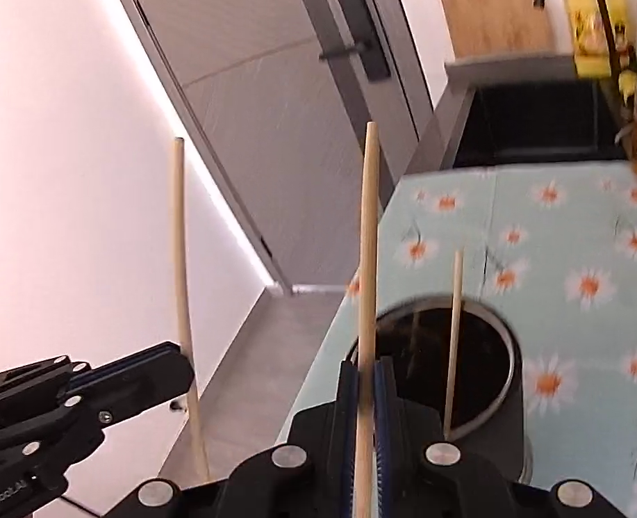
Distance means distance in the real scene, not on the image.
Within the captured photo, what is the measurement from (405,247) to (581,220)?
0.25 m

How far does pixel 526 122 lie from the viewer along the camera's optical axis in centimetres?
92.5

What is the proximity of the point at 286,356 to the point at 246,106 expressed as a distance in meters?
1.01

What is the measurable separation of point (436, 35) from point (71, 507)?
1.84m

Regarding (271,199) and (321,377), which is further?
(271,199)

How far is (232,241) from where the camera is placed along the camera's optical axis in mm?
1860

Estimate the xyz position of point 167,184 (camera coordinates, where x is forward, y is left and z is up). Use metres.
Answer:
(1.565, 0.586, 0.286)

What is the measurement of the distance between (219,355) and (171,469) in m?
0.55

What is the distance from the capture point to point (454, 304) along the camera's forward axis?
0.26 meters

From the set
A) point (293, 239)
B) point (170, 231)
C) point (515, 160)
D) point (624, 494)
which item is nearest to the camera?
point (624, 494)

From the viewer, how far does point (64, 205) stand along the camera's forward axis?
47.78 inches

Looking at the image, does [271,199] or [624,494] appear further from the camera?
[271,199]

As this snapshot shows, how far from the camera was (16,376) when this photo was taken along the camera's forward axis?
17.4cm

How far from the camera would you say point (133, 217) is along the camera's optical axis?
4.757 feet

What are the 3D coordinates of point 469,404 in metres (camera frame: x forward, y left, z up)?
(0.273, -0.104, -0.102)

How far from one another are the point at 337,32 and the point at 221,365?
1.39 m

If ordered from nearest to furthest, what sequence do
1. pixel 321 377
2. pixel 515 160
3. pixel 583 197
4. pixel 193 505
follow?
pixel 193 505, pixel 321 377, pixel 583 197, pixel 515 160

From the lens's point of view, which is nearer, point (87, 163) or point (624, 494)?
point (624, 494)

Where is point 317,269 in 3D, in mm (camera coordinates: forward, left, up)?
(1866, 3, -45)

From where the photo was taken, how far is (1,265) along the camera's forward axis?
1.03m

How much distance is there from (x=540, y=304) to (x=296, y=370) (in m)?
1.38

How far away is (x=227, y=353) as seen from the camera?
1.83 metres

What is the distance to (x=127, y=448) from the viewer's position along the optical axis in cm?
134.9
